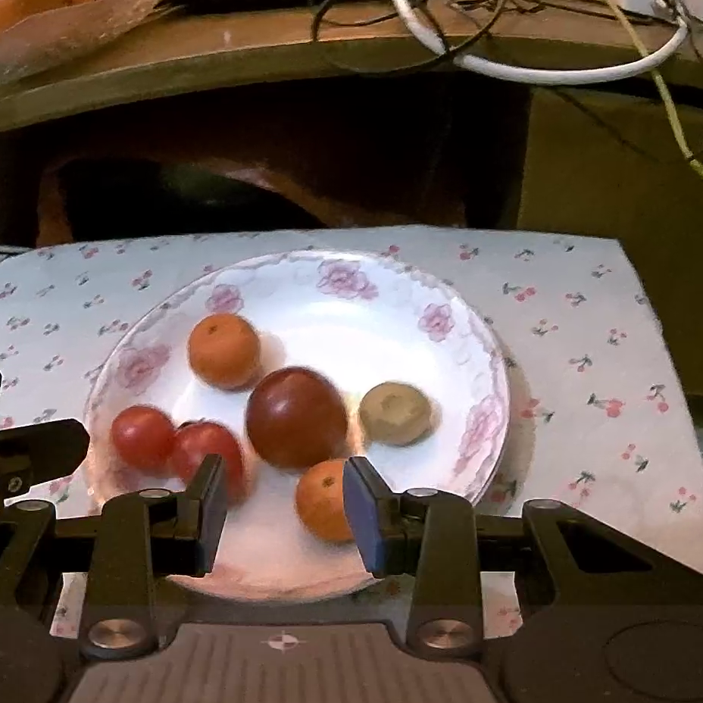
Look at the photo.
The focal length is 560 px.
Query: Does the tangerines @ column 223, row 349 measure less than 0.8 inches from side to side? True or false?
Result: False
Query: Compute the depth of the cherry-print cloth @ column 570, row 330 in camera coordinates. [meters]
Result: About 0.268 meters
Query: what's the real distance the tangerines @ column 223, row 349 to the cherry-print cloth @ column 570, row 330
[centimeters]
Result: About 17.8 centimeters
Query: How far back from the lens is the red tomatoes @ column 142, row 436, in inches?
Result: About 8.9 inches
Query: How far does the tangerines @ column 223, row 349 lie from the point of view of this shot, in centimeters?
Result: About 25.6 centimeters
